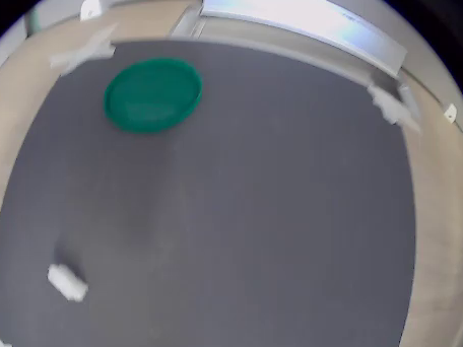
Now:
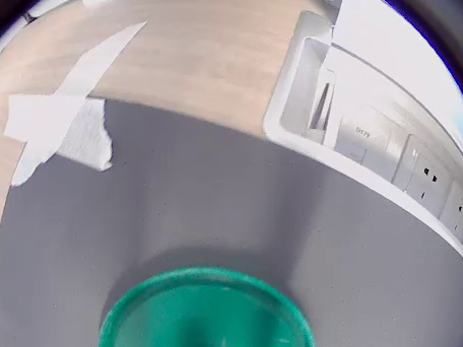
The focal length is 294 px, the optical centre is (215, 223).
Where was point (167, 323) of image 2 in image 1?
[136, 75]
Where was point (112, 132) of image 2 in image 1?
[115, 44]
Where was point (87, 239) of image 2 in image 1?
[105, 68]
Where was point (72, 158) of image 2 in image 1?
[99, 54]
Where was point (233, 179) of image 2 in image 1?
[158, 43]
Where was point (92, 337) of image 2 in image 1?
[101, 95]
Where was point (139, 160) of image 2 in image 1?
[126, 47]
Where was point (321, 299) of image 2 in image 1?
[195, 61]
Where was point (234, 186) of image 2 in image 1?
[159, 45]
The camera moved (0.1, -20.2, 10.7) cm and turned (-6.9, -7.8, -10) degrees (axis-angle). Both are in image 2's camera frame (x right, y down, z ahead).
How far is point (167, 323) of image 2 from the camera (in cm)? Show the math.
In image 1: (136, 75)
Lens distortion: too large to triangulate
Depth by eye ≈ 9.7 cm
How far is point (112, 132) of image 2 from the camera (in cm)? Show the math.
In image 1: (115, 44)
Lens distortion: too large to triangulate
Depth by eye ≈ 10.7 cm
